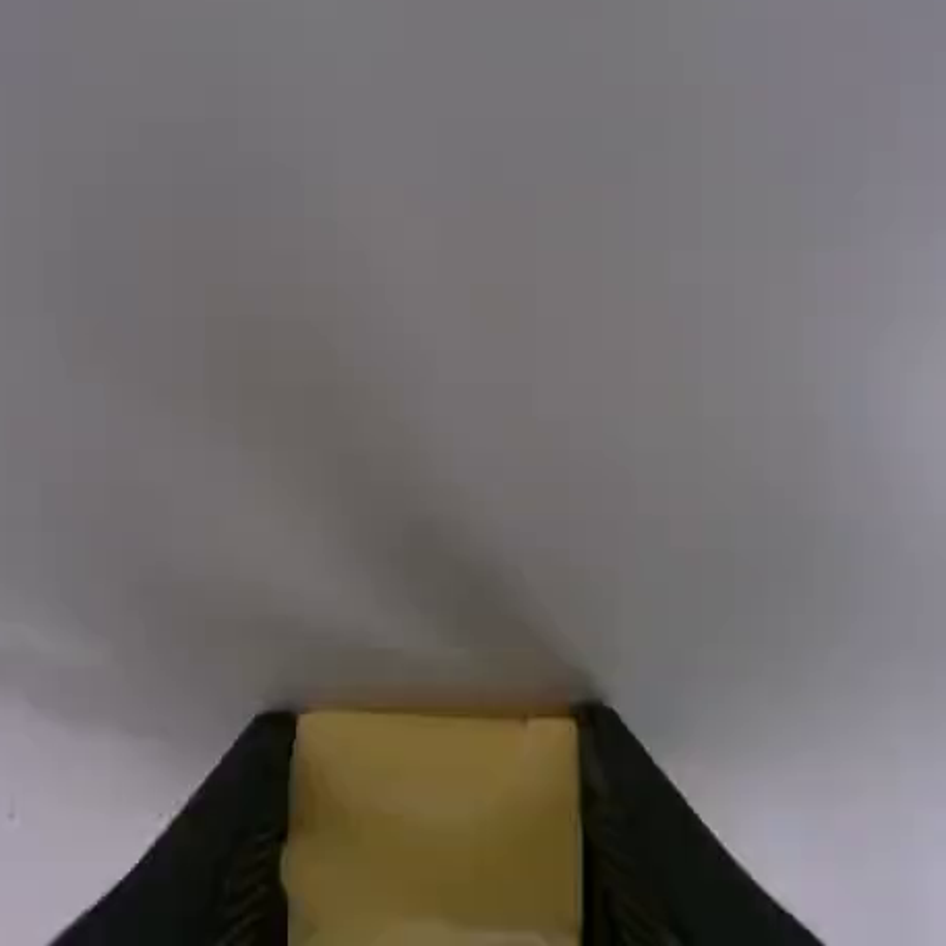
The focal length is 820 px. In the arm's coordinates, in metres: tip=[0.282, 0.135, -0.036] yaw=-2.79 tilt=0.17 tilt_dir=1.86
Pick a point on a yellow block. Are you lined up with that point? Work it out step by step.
Yellow block: at (433, 826)
Spot straight below the gripper: (445, 756)
Gap right in the image ~ -0.002 m
Gap up in the image ~ 0.004 m
Image right, in the arm's axes = (cos(yaw), sin(yaw)) = (cos(-2.79), sin(-2.79)) = (-0.939, -0.344)
Image up, in the arm's axes = (-sin(yaw), cos(yaw)) = (0.344, -0.939)
Move = gap right * image right + gap up * image up = -0.002 * (-0.939, -0.344) + 0.004 * (0.344, -0.939) = (0.003, -0.003) m
Goal = tip + move = (0.282, 0.135) + (0.003, -0.003) = (0.285, 0.132) m
Length of the move = sqrt(0.003**2 + (-0.003)**2) = 0.004 m
Lined up (within 0.02 m)? 0.004 < 0.02, so yes
